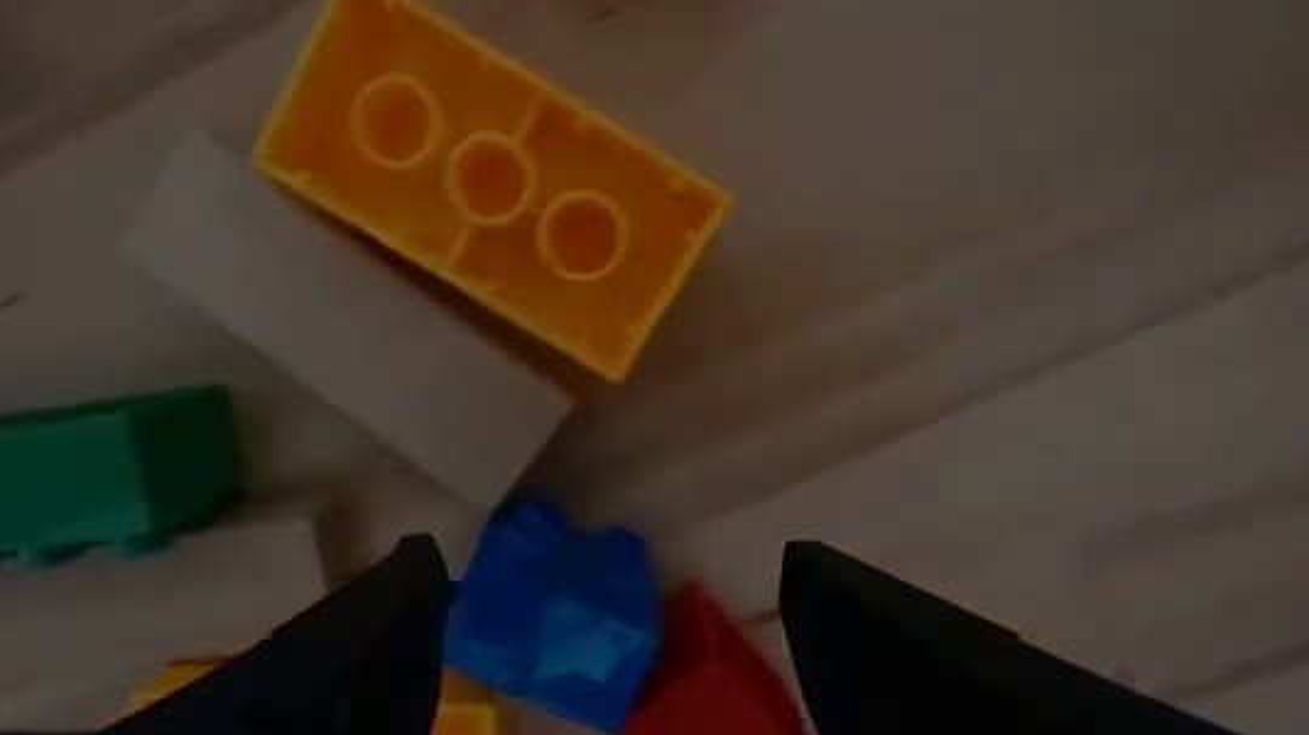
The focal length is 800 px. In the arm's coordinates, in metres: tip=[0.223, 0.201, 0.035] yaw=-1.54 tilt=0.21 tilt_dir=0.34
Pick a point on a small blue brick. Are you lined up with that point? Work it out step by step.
Small blue brick: pixel (552, 616)
Going straight down, the gripper lands at: (621, 518)
Gap right in the image ≈ -0.010 m
Gap up in the image ≈ -0.009 m
Image right, in the arm's axes = (cos(yaw), sin(yaw)) = (cos(-1.54), sin(-1.54)) = (0.031, -1.000)
Image up, in the arm's axes = (-sin(yaw), cos(yaw)) = (1.000, 0.031)
Move = gap right · image right + gap up · image up = -0.010 · (0.031, -1.000) + (-0.009) · (1.000, 0.031) = (-0.009, 0.010) m
Goal = tip + move = (0.223, 0.201) + (-0.009, 0.010) = (0.214, 0.211) m
Length of the move = √((-0.009)² + 0.010²) = 0.013 m
Lined up (within 0.02 m)? 0.013 < 0.02, so yes
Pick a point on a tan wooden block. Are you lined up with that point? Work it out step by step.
Tan wooden block: pixel (351, 312)
Going straight down, the gripper lands at: (621, 518)
Gap right in the image ≈ -0.044 m
Gap up in the image ≈ 0.037 m
Image right, in the arm's axes = (cos(yaw), sin(yaw)) = (cos(-1.54), sin(-1.54)) = (0.031, -1.000)
Image up, in the arm's axes = (-sin(yaw), cos(yaw)) = (1.000, 0.031)
Move = gap right · image right + gap up · image up = -0.044 · (0.031, -1.000) + 0.037 · (1.000, 0.031) = (0.036, 0.045) m
Goal = tip + move = (0.223, 0.201) + (0.036, 0.045) = (0.259, 0.246) m
Length of the move = √(0.036² + 0.045²) = 0.058 m
Lined up (within 0.02 m)? 0.058 ≥ 0.02, so no
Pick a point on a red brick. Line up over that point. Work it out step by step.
Red brick: pixel (729, 726)
Going straight down, the gripper lands at: (621, 518)
Gap right in the image ≈ 0.016 m
Gap up in the image ≈ -0.027 m
Image right, in the arm's axes = (cos(yaw), sin(yaw)) = (cos(-1.54), sin(-1.54)) = (0.031, -1.000)
Image up, in the arm's axes = (-sin(yaw), cos(yaw)) = (1.000, 0.031)
Move = gap right · image right + gap up · image up = 0.016 · (0.031, -1.000) + (-0.027) · (1.000, 0.031) = (-0.027, -0.017) m
Goal = tip + move = (0.223, 0.201) + (-0.027, -0.017) = (0.196, 0.184) m
Length of the move = √((-0.027)² + (-0.017)²) = 0.032 m
Lined up before moving (within 0.02 m)? 0.032 ≥ 0.02, so no
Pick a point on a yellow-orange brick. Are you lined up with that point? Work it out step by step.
Yellow-orange brick: pixel (493, 175)
Going straight down, the gripper lands at: (621, 518)
Gap right in the image ≈ -0.019 m
Gap up in the image ≈ 0.057 m
Image right, in the arm's axes = (cos(yaw), sin(yaw)) = (cos(-1.54), sin(-1.54)) = (0.031, -1.000)
Image up, in the arm's axes = (-sin(yaw), cos(yaw)) = (1.000, 0.031)
Move = gap right · image right + gap up · image up = -0.019 · (0.031, -1.000) + 0.057 · (1.000, 0.031) = (0.056, 0.021) m
Goal = tip + move = (0.223, 0.201) + (0.056, 0.021) = (0.279, 0.222) m
Length of the move = √(0.056² + 0.021²) = 0.060 m
Lined up (within 0.02 m)? 0.060 ≥ 0.02, so no
